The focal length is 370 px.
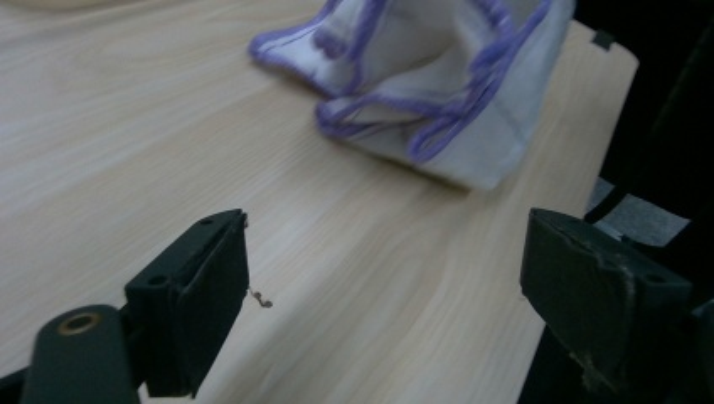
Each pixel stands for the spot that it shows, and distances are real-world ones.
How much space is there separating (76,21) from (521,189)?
27.3 cm

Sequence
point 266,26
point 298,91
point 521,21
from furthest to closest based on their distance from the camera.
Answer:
point 266,26
point 298,91
point 521,21

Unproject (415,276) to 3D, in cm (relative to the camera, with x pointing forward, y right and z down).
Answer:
(16.3, 2.6, 3.3)

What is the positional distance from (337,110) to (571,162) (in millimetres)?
169

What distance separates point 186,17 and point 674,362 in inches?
10.88

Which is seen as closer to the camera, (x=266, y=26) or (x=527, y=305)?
(x=527, y=305)

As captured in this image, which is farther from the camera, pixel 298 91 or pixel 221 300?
pixel 298 91

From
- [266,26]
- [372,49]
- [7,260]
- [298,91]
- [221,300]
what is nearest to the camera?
[221,300]

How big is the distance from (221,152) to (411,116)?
0.093 m

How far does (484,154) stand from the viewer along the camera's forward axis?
0.599 ft

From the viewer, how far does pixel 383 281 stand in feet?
0.517

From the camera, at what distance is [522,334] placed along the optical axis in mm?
162

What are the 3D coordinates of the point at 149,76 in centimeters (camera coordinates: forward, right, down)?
(19.2, -11.0, -6.6)

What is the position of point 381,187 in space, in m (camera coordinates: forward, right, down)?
(0.190, 0.013, -0.008)

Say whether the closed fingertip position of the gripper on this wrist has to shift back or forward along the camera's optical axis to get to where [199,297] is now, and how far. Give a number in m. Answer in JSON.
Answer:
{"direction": "back", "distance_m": 0.045}

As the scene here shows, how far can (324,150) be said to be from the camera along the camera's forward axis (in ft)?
0.638

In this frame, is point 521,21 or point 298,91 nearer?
point 521,21

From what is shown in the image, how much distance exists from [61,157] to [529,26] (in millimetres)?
204

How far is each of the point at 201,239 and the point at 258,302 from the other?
6.9 centimetres

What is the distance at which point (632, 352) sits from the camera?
0.063 metres

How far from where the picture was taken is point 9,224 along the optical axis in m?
0.130

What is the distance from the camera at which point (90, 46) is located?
193 mm

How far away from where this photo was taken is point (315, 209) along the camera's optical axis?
170mm

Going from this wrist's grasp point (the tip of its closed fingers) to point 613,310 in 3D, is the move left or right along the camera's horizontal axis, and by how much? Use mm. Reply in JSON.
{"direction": "right", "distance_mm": 37}

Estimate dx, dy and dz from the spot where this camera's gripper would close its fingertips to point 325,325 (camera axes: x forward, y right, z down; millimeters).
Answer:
(26, -22, 40)

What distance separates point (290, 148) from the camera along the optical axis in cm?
18.9

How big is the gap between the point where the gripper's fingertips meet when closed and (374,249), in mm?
54
